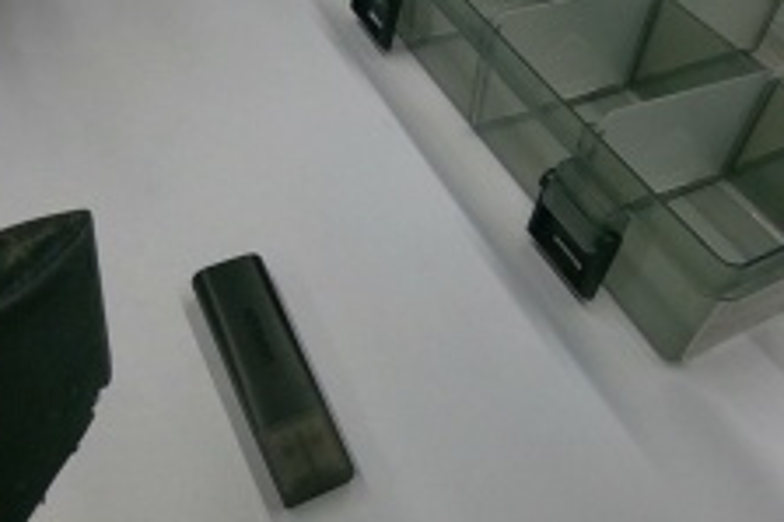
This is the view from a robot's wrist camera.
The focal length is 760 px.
Q: Depth estimate for the small black USB stick, please. A rough figure will do.
A: About 167 mm.
Q: For my lab report, what is the width of the small black USB stick? A rough figure will do.
A: I'd put it at 17 mm.
